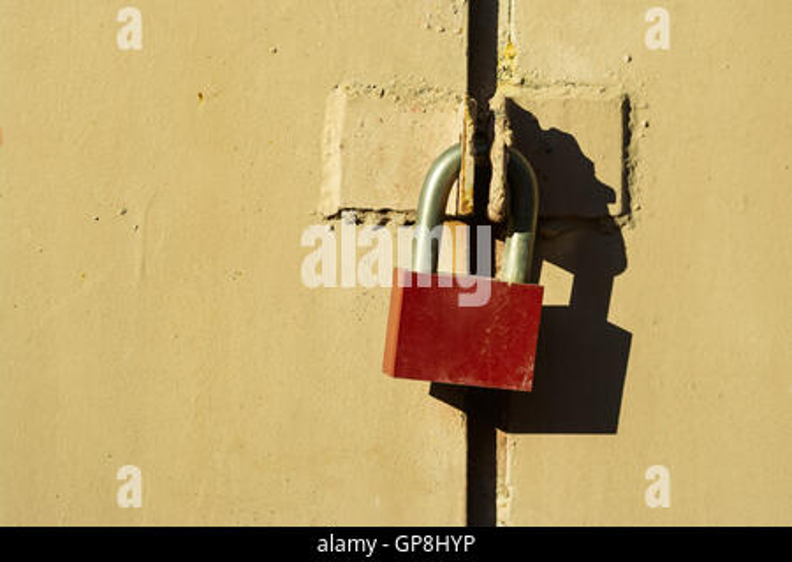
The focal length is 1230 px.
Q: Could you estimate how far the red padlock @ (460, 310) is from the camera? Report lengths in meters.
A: ~0.471 meters.
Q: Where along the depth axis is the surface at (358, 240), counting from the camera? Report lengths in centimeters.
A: ~50.3 centimeters.
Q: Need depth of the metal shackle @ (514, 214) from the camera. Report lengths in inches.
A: ~19.0 inches.
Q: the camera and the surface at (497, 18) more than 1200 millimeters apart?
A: Nope.
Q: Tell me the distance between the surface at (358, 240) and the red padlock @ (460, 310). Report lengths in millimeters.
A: ~59 millimeters.
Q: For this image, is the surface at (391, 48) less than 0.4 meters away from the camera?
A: Nope.
